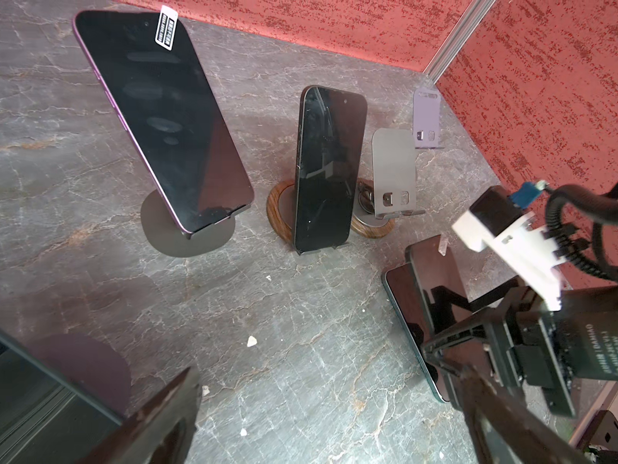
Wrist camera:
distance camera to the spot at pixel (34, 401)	12.2 cm.
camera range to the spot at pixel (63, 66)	31.3 cm.
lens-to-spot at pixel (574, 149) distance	47.7 cm.
